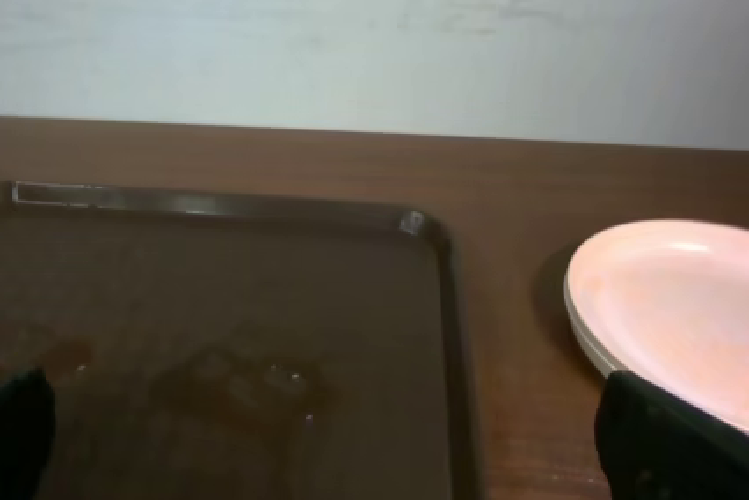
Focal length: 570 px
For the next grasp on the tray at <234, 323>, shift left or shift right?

left

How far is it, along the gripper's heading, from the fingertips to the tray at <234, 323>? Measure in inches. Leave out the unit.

8.6

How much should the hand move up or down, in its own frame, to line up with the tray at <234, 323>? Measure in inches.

down 6.1

